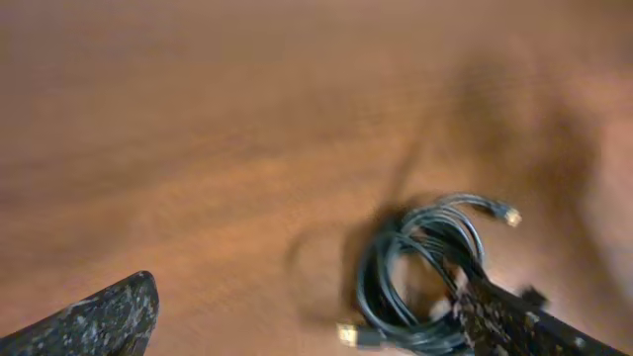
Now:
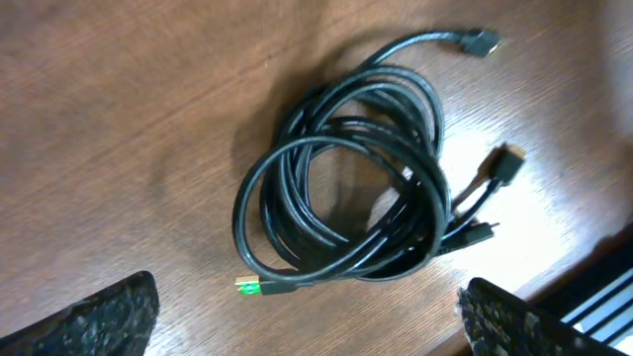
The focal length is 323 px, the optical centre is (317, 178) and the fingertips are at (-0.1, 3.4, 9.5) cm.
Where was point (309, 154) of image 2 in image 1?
[397, 248]
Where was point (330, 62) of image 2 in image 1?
[408, 205]
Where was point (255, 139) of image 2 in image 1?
[359, 239]
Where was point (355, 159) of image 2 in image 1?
[420, 270]
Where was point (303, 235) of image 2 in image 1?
[387, 311]
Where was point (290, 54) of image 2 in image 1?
[385, 196]
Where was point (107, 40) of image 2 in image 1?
[291, 168]
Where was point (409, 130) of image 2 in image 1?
[462, 249]
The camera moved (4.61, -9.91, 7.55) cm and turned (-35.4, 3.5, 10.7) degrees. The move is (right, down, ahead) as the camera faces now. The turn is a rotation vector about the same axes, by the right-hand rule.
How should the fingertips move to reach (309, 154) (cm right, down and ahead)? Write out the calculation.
Same point in image 1: (397, 248)
Lens distortion: small
Corrected for the turn = (397, 248) rotated by (35.4, -3.5, -10.7) degrees = (373, 25)
Shift in y = 25 - 154 = -129 px
Pixels from centre = 25 - 178 = -153 px
Depth = (focal length * move down - pixels from centre * move ahead) / shift = (323 * (-9.91) - (-153) * 7.55) / (-129) = (-3200.93 - (-1155.15)) / (-129) = -2045.78 / (-129) = 15.9 cm
Right of the camera = (x - centre x) * depth / focal length = (309 - 317) * 15.9 / 323 = -0.4 cm
Down from the camera = (y - centre y) * depth / focal length = (154 - 178) * 15.9 / 323 = -1.2 cm
Offset = (right, down, depth) - fingertips = (-0.4, -1.2, 15.9) - (-0.1, 3.4, 9.5) = (-0.3, -4.6, 6.4) cm
If I closed now, would that point be between the fingertips? no
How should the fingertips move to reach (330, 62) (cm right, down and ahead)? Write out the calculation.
Same point in image 1: (408, 205)
Lens distortion: small
Corrected for the turn = (408, 205) rotated by (35.4, -3.5, -10.7) degrees = (383, -31)
Shift in y = -31 - 62 = -93 px
Pixels from centre = -31 - 178 = -209 px
Depth = (focal length * move down - pixels from centre * move ahead) / shift = (323 * (-9.91) - (-209) * 7.55) / (-93) = (-3200.93 - (-1577.95)) / (-93) = -1622.98 / (-93) = 17.5 cm
Right of the camera = (x - centre x) * depth / focal length = (330 - 317) * 17.5 / 323 = 0.7 cm
Down from the camera = (y - centre y) * depth / focal length = (62 - 178) * 17.5 / 323 = -6.3 cm
Offset = (right, down, depth) - fingertips = (0.7, -6.3, 17.5) - (-0.1, 3.4, 9.5) = (0.8, -9.7, 8.0) cm
If I closed now, would that point be between the fingertips? no
